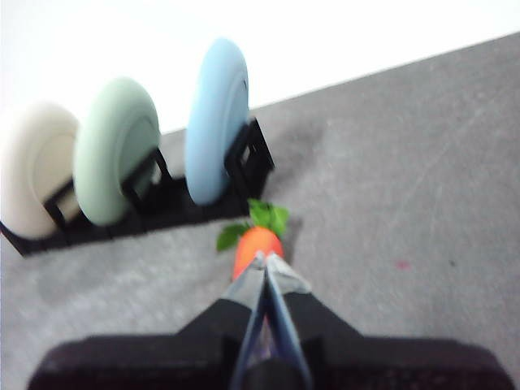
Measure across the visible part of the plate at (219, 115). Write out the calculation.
True size ≈ 18.2 cm
Edge pixels: (198, 204), (235, 45)
Size in pixels = √((235 − 198)² + (204 − 45)²) = 163 px
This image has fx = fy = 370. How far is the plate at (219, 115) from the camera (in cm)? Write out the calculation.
Depth = focal length × true size / size in pixels = 370 × 18.2 / 163 = 41.3 cm
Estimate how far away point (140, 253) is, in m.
0.461
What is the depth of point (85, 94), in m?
0.861
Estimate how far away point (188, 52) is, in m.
0.769
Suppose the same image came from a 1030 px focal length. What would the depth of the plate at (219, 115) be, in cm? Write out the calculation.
Depth = focal length × true size / size in pixels = 1030 × 18.2 / 163 = 115.0 cm
